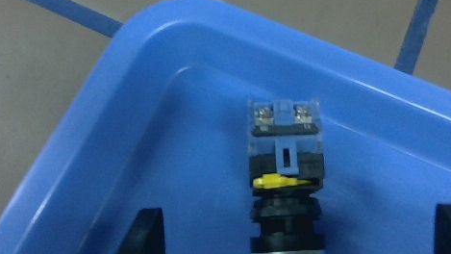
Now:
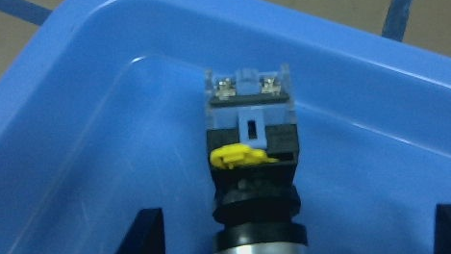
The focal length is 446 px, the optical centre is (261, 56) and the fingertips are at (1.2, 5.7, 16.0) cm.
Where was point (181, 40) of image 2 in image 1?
[223, 57]
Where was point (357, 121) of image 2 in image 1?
[373, 135]
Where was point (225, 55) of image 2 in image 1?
[263, 73]
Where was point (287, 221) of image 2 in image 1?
[310, 232]
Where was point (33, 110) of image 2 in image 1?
[103, 129]
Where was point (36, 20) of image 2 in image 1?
[91, 25]
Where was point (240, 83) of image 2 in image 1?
[277, 113]
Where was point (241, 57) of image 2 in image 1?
[277, 76]
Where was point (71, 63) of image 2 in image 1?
[132, 84]
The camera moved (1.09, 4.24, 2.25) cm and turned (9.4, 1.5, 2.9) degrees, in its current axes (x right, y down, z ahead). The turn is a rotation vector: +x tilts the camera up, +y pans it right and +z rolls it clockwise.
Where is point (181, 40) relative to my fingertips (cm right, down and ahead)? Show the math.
Same point in image 1: (223, 57)
Lens distortion: small
With the camera's turn undone = (223, 57) rotated by (-9.4, -1.5, -2.9) degrees = (213, 133)
Disparity in y = 133 - 40 = 93 px
Pixels from centre = 133 - 56 = 77 px
Depth = (focal length * move down - pixels from centre * move ahead) / disparity = (446 * 4.24 - 77 * 2.25) / 93 = (1891.04 - 173.25) / 93 = 1717.79 / 93 = 18.5 cm
Right of the camera = (x - centre x) * depth / focal length = (181 - 261) * 18.5 / 446 = -3.3 cm
Down from the camera = (y - centre y) * depth / focal length = (40 - 56) * 18.5 / 446 = -0.7 cm
Offset = (right, down, depth) - fingertips = (-3.3, -0.7, 18.5) - (1.2, 5.7, 16.0) = (-4.5, -6.4, 2.5) cm
Between the fingers? no
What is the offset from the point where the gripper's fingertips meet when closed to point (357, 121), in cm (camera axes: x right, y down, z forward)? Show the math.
Same point in image 1: (373, 135)
Lens distortion: small
With the camera's turn undone = (373, 135) rotated by (-9.4, -1.5, -2.9) degrees = (371, 207)
Disparity in y = 207 - 121 = 86 px
Pixels from centre = 207 - 56 = 151 px
Depth = (focal length * move down - pixels from centre * move ahead) / disparity = (446 * 4.24 - 151 * 2.25) / 86 = (1891.04 - 339.75) / 86 = 1551.29 / 86 = 18.0 cm
Right of the camera = (x - centre x) * depth / focal length = (357 - 261) * 18.0 / 446 = 3.9 cm
Down from the camera = (y - centre y) * depth / focal length = (121 - 56) * 18.0 / 446 = 2.6 cm
Offset = (right, down, depth) - fingertips = (3.9, 2.6, 18.0) - (1.2, 5.7, 16.0) = (2.7, -3.1, 2.0) cm
Between the fingers? no
